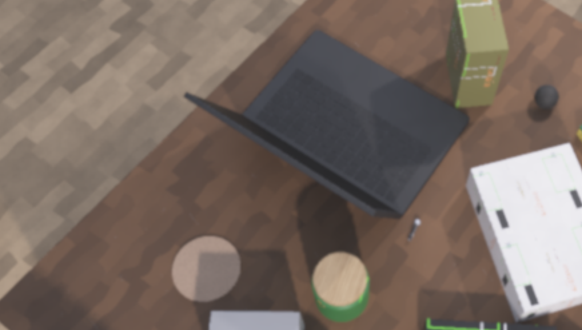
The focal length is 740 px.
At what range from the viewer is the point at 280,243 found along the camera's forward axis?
3.633 feet

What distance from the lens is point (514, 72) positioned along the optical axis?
119.6 cm

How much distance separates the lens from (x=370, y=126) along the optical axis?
3.817 ft

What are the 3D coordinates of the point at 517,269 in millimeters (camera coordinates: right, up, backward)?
(313, -145, -990)

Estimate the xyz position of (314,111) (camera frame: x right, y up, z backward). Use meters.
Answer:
(0.038, 0.086, -1.184)

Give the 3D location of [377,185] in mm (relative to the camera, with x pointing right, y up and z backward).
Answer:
(132, -31, -1120)

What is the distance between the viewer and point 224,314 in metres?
0.990

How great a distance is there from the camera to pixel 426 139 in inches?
45.08

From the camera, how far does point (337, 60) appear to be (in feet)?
4.012

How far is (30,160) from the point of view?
7.367 feet

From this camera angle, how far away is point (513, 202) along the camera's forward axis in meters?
1.032

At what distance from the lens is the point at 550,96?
112.9cm

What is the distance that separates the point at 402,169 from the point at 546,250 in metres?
0.254
